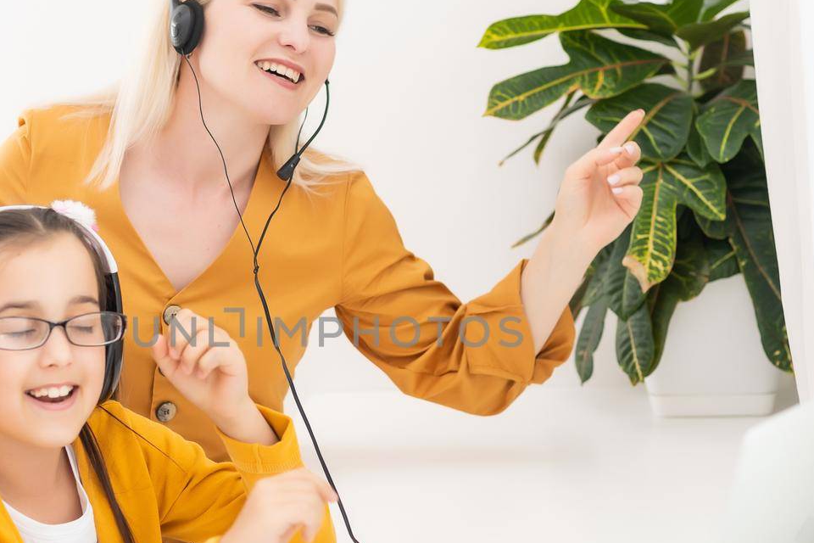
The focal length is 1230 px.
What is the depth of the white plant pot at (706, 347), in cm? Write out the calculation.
Endpoints: (730, 278), (730, 417)
Physical size ≈ 19.7 cm
Size in the image = 417 - 278 = 139 px
Distance = focal length · physical size / size in the image = 1230 · 19.7 / 139 = 174.3 cm
